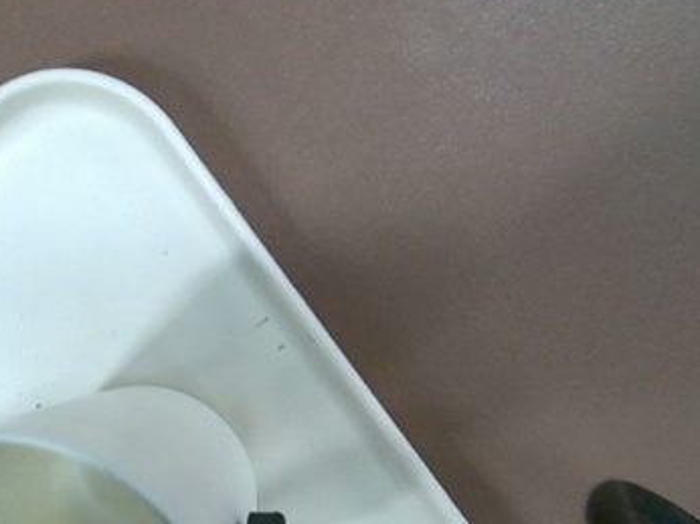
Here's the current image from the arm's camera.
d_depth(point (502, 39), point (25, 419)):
3.2 centimeters
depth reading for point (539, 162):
19.8 centimeters
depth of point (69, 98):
19.0 centimeters
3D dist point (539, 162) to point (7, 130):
13.3 centimeters
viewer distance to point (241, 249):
19.6 centimeters
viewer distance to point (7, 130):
19.1 centimeters
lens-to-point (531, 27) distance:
19.4 centimeters
